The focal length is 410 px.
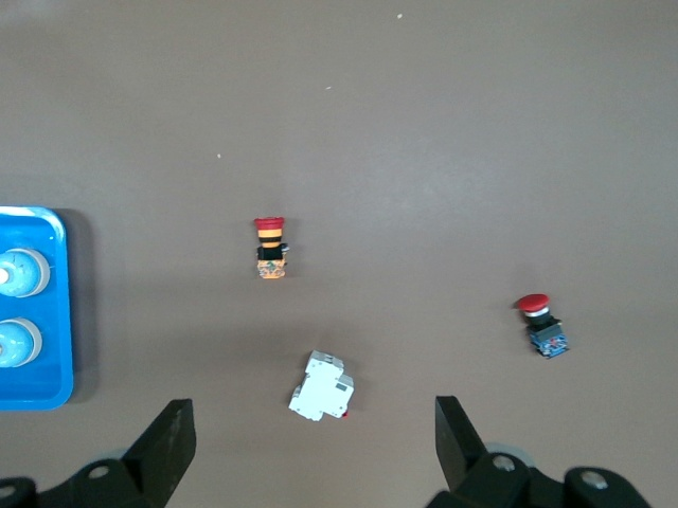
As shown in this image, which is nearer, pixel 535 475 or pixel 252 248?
pixel 535 475

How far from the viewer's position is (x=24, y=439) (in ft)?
1.856

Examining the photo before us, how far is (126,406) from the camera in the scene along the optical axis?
0.561 m

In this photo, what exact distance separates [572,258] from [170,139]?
555 mm

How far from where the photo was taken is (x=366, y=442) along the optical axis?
56.5cm

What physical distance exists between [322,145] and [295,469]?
445 millimetres

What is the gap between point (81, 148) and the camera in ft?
1.752

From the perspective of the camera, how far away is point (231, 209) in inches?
21.25

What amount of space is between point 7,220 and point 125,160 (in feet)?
0.552

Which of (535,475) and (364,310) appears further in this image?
(364,310)

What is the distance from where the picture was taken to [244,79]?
0.527m

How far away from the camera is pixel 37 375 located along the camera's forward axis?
21.86 inches

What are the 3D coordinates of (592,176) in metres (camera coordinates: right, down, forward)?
(0.330, -0.105, 0.534)

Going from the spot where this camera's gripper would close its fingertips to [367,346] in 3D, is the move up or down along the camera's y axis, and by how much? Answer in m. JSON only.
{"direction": "down", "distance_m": 0.063}

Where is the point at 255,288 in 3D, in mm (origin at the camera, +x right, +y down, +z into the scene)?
(-114, 44, 547)

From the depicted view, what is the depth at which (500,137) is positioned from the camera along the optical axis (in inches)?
20.90

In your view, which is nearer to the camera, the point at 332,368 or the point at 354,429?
the point at 332,368

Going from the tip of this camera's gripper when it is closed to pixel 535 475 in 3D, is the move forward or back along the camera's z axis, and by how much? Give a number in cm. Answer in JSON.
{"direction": "back", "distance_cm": 5.9}

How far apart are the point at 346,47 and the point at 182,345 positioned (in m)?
0.450

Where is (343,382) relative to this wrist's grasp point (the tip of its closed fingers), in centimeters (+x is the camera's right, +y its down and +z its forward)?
(1.4, 10.3, 36.1)

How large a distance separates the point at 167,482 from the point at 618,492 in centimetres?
12.2

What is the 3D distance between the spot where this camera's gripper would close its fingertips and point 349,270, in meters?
0.384

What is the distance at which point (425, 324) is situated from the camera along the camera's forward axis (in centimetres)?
55.1

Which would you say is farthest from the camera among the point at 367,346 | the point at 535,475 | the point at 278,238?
the point at 367,346

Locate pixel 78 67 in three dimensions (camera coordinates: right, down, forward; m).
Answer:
(-0.340, -0.245, 0.526)

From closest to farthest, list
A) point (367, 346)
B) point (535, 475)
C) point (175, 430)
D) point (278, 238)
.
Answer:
point (535, 475) → point (175, 430) → point (278, 238) → point (367, 346)

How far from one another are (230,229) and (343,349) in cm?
22.1
